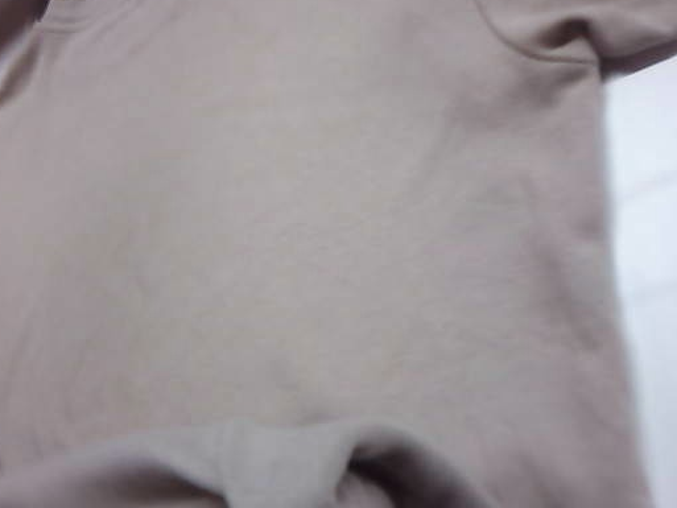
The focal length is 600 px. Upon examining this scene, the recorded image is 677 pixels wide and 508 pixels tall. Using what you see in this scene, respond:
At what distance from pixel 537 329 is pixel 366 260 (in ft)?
0.242

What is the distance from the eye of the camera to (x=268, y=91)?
309 millimetres

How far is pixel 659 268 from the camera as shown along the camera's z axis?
0.171 m

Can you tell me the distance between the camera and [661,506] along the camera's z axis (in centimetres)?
15.2

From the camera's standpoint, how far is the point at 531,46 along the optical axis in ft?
0.714

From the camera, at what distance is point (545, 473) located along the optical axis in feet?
0.561

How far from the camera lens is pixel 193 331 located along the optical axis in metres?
0.284

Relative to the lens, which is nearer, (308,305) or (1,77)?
(308,305)

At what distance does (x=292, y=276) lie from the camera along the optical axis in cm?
25.5

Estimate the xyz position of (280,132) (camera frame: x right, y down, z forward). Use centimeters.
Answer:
(-2.8, -5.8, 29.1)

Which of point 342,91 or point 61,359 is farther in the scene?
point 61,359

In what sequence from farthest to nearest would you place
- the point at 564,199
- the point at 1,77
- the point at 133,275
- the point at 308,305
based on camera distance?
the point at 1,77
the point at 133,275
the point at 308,305
the point at 564,199

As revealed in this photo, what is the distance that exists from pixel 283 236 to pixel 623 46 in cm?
14.9

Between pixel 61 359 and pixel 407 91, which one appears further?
pixel 61 359

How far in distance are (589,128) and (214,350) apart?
0.177m

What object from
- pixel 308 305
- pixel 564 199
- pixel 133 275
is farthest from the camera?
pixel 133 275

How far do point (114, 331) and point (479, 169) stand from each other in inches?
8.46

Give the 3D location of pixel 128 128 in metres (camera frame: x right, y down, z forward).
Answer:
(-0.135, -0.080, 0.391)

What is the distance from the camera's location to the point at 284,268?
0.260 meters

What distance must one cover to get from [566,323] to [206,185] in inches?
7.85

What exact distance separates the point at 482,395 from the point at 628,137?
93mm

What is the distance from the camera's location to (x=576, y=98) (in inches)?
8.01

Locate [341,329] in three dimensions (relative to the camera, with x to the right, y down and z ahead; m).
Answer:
(0.001, 0.029, 0.230)
